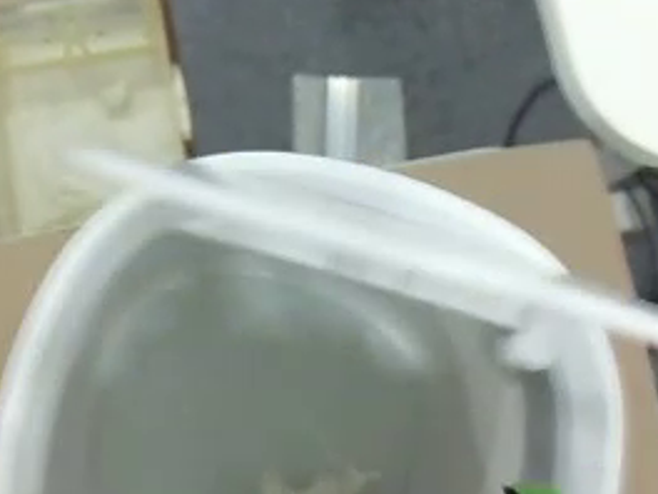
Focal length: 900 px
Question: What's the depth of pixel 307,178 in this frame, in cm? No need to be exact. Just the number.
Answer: 19

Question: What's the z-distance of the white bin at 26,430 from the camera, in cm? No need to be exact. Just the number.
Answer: 17

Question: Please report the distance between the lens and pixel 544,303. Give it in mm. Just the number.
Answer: 190

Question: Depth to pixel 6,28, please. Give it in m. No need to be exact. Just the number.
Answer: 1.02

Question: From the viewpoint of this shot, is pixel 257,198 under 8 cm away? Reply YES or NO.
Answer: NO

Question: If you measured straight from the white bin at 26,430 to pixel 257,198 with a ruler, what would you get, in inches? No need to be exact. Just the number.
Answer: 3

